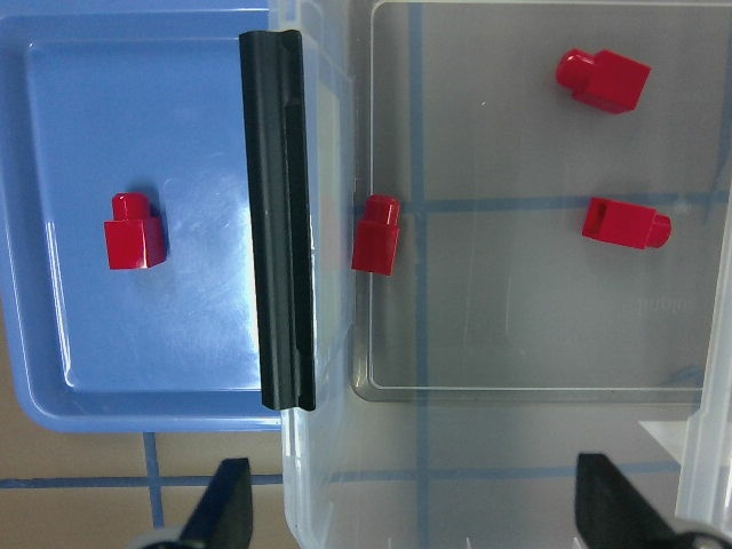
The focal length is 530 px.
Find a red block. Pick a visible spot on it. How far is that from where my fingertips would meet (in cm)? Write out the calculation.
Where the fingertips would meet: at (410, 466), depth ~ 16.0 cm
Red block: at (606, 80), depth ~ 37.0 cm
Forward = object depth - fingertip depth = 37.0 - 16.0 = 21.0 cm
Right of the fingertips ~ 15.4 cm
Down from the fingertips ~ -19.5 cm
Distance = sqrt(forward**2 + right**2 + down**2) = sqrt(21.0**2 + 15.4**2 + (-19.5)**2) = 32.5 cm
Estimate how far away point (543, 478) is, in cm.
46.4
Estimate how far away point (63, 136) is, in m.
0.413
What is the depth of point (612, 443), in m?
0.457
